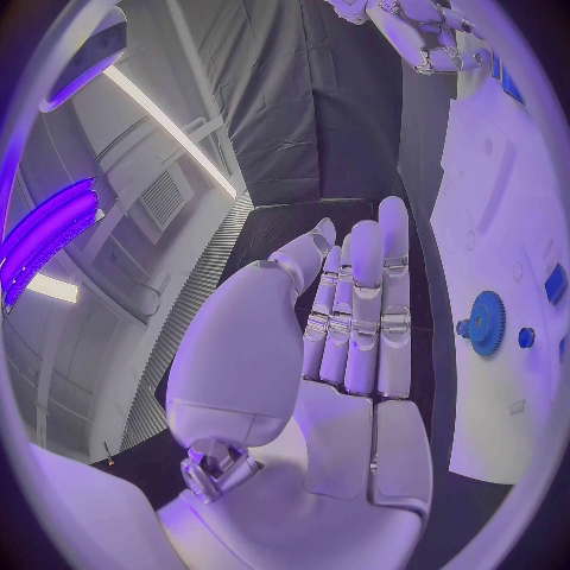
Is pixel 158,372 at a shallower depth than pixel 210,190? (yes/no)
Yes

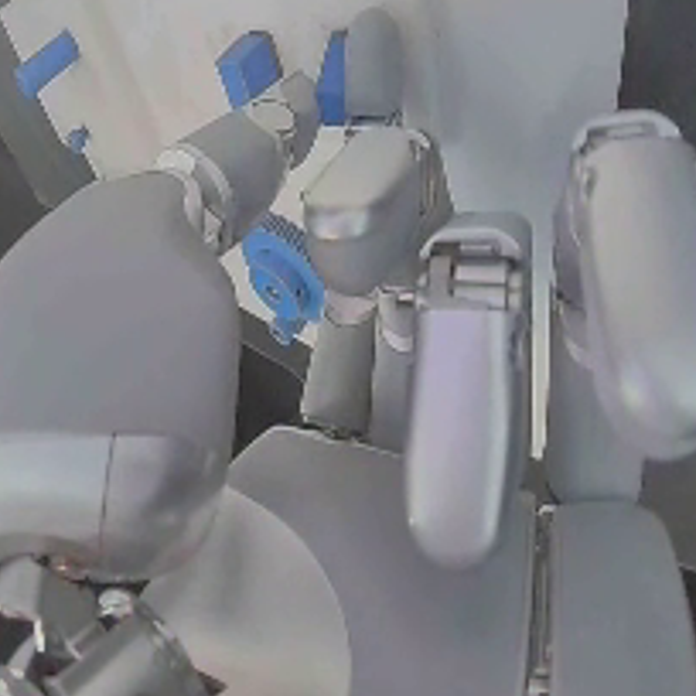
Is pixel 417,63 at a shallower depth than pixel 8,206? (yes/no)
Yes

